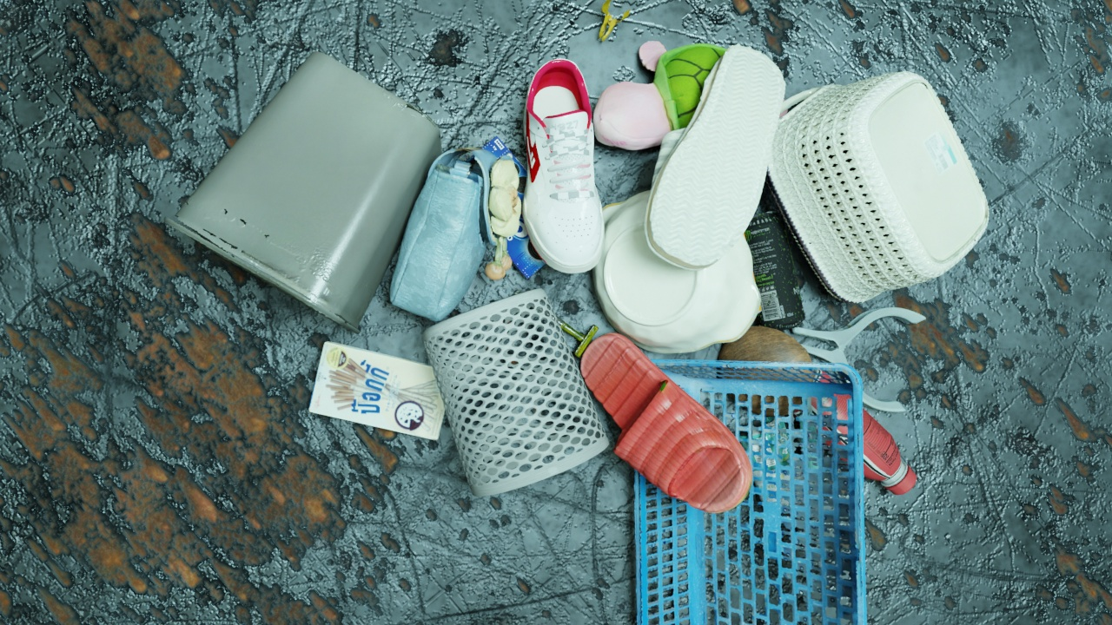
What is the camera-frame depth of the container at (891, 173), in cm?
87.7
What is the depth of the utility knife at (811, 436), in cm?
91.3
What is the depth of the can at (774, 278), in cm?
93.1
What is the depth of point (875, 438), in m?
0.903
